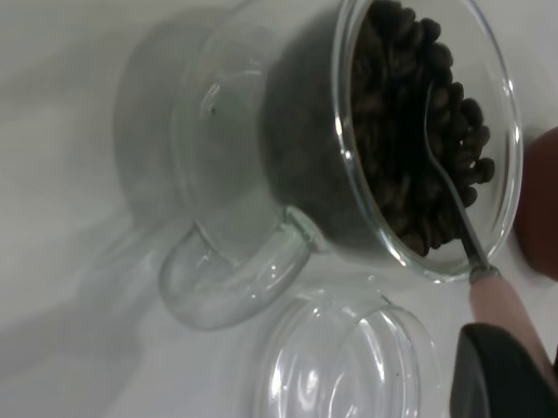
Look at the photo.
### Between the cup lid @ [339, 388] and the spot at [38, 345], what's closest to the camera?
the spot at [38, 345]

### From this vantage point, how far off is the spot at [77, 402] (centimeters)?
approximately 19.2 centimeters

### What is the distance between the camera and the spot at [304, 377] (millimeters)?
approximately 253 millimeters

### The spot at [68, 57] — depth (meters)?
approximately 0.202 meters

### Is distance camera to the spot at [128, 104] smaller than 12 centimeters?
no

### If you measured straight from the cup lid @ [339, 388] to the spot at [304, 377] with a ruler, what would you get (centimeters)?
approximately 2.0 centimeters

